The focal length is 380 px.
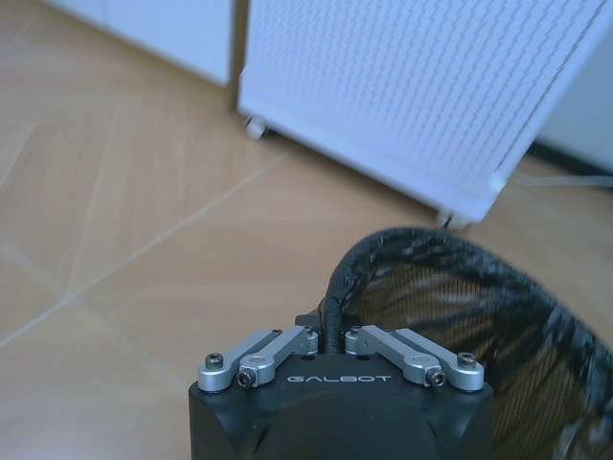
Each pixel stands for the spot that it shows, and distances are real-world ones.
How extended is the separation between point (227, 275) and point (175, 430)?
225 millimetres

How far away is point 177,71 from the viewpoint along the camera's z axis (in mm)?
1067

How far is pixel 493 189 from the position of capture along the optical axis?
640mm

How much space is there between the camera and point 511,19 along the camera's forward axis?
1.694 feet

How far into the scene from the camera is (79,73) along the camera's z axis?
0.952 metres

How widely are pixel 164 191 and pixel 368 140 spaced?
390 mm

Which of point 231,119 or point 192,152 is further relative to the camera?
point 231,119

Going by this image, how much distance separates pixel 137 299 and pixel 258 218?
256mm

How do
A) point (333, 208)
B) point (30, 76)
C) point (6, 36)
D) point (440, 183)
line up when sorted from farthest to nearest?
point (6, 36), point (30, 76), point (333, 208), point (440, 183)

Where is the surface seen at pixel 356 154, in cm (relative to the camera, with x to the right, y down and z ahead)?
(9.4, -15.6, 73.3)

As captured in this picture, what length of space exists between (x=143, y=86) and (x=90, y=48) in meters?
0.272

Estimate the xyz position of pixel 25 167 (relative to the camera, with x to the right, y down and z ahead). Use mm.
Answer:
(-500, -119, 654)

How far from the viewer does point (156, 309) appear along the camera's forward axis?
499 mm

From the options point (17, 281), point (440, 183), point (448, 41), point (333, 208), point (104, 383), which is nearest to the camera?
point (104, 383)

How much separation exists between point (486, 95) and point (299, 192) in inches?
14.77

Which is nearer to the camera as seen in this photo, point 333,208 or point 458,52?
point 458,52

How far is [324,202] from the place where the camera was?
30.12 inches

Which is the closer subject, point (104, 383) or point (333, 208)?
point (104, 383)

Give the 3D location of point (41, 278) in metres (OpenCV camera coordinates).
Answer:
(-0.357, 0.058, 0.496)

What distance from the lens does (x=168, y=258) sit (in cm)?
56.8

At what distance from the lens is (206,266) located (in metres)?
0.570

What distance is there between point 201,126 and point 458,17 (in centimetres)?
58.3

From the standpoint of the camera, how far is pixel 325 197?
0.778 m
